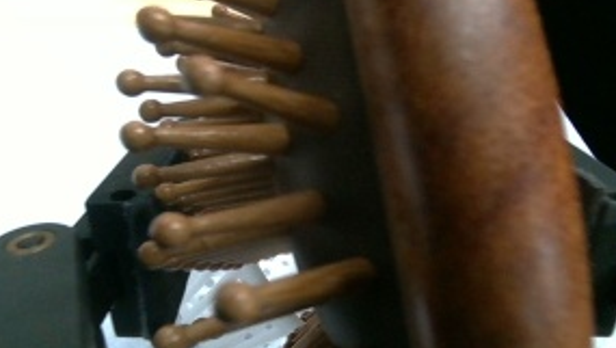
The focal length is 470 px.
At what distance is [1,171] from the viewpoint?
0.633 feet

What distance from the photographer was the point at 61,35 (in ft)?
0.80

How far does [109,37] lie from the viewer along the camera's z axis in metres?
0.26

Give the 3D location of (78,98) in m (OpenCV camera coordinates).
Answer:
(-0.111, -0.036, 0.229)

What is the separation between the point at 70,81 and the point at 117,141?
0.04m

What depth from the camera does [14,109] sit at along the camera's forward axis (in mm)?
210

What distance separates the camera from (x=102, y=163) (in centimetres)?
21.7

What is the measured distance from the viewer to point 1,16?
0.24 metres

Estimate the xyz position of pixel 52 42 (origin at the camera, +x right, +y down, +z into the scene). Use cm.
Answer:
(-12.8, -6.6, 23.8)

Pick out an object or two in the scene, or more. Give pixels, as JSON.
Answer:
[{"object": "basket", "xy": [236, 344]}]

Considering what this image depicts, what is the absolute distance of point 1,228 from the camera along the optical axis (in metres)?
0.18

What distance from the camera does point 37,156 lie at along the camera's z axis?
0.20 metres

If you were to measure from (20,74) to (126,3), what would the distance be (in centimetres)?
8.8
